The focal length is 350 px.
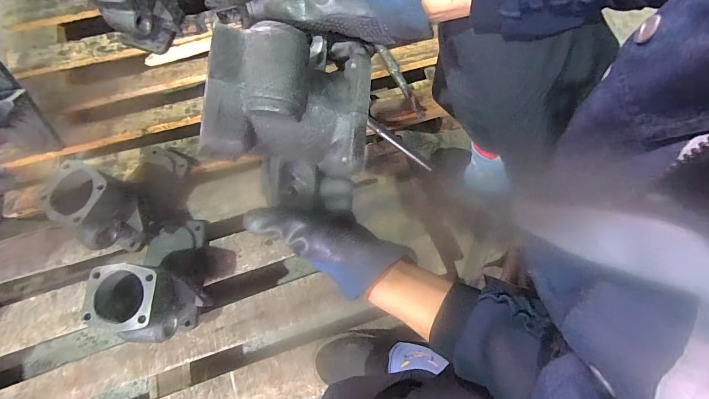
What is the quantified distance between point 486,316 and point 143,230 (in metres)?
0.53

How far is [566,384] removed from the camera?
19.6 centimetres

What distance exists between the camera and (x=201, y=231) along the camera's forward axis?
24.58 inches

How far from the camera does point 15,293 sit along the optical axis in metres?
0.74

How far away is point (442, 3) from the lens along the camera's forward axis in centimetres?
30.8

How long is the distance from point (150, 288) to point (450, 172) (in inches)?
20.62

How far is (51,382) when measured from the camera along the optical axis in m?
0.57

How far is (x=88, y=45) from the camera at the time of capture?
746mm

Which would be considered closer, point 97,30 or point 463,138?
point 463,138

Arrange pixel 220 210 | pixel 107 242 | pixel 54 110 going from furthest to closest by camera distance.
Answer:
pixel 54 110
pixel 220 210
pixel 107 242

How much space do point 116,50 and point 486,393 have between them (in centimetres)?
90.6

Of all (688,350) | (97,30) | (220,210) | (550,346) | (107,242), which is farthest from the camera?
(97,30)

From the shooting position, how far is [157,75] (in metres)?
0.72

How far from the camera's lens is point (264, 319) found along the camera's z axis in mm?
593

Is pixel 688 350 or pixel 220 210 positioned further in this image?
pixel 220 210

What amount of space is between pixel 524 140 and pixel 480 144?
6.1 cm

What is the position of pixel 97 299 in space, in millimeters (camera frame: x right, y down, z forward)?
(-357, 139, 482)

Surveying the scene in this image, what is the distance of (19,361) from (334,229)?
82.8 centimetres

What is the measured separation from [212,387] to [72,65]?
0.72 meters

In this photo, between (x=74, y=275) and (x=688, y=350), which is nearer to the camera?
(x=688, y=350)

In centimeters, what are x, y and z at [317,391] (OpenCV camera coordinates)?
(-6.0, 31.1, 56.1)

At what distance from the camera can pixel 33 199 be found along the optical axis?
2.261 ft

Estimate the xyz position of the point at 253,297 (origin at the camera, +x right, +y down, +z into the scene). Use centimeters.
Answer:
(-17.4, 16.8, 59.7)
